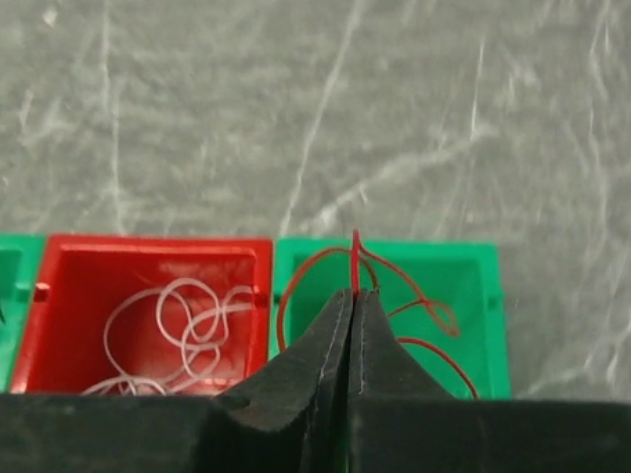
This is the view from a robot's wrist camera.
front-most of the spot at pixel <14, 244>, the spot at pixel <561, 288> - The spot at pixel <14, 244>.
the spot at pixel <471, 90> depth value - 0.425 metres.
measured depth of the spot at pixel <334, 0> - 0.468 metres.
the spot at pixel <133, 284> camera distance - 0.336 metres.
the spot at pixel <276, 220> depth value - 0.388 metres.
